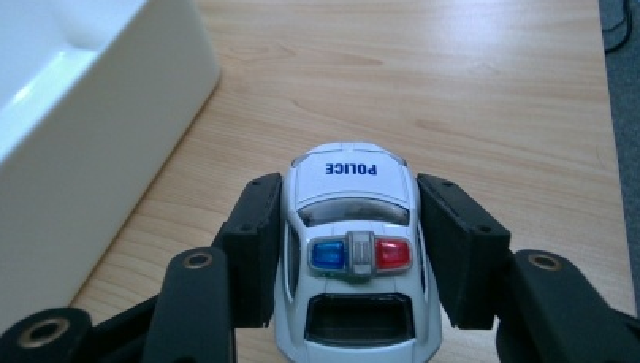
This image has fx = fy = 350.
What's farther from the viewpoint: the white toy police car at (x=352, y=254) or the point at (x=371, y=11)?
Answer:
point at (x=371, y=11)
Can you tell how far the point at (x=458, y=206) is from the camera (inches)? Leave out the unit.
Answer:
3.2
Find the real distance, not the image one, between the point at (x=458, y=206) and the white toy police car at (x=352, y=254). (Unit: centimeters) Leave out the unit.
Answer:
2.9
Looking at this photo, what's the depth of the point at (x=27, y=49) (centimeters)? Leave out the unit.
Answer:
30.1
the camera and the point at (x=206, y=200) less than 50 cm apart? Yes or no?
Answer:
Yes
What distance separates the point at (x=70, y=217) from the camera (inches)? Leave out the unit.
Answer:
7.0
